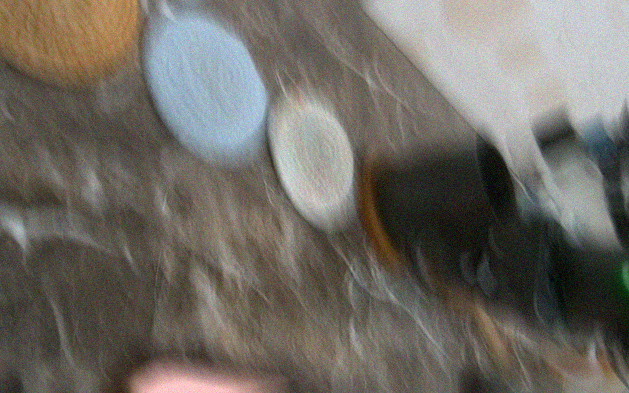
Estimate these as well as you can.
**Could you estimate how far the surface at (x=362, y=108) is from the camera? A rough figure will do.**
19 in

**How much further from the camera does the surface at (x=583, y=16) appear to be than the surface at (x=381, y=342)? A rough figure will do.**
8 in

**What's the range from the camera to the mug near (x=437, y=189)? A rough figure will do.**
15 in

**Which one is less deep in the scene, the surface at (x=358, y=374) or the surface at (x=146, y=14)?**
The surface at (x=146, y=14)

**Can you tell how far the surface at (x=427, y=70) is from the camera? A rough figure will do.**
27 in

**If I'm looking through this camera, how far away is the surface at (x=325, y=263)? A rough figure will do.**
14 in

